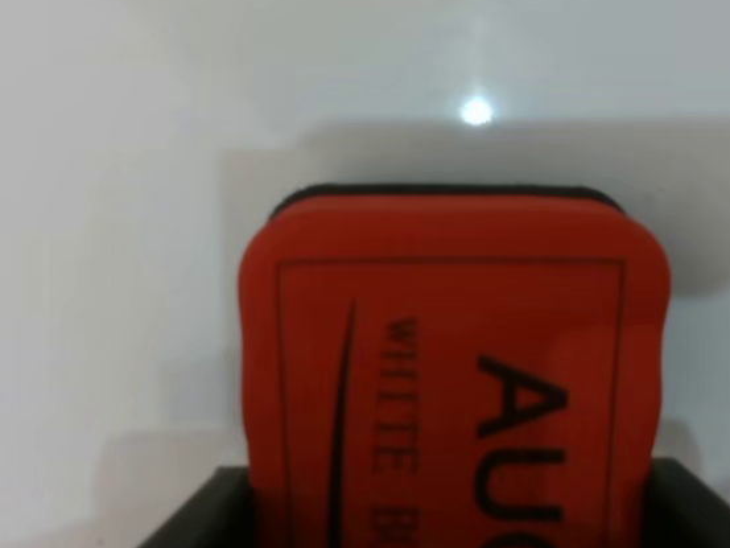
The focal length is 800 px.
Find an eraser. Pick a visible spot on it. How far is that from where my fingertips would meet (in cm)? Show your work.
Where the fingertips would meet: at (442, 499), depth ≈ 12.0 cm
Eraser: at (454, 404), depth ≈ 10.8 cm
Ahead = object depth − fingertip depth = 10.8 − 12.0 = -1.2 cm
Right of the fingertips ≈ 0.1 cm
Down from the fingertips ≈ -1.6 cm
Straight-line distance = √(ahead² + right² + down²) = √((-1.2)² + 0.1² + (-1.6)²) = 2.0 cm
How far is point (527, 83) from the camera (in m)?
0.141
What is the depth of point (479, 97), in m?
0.141
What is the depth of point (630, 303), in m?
0.105
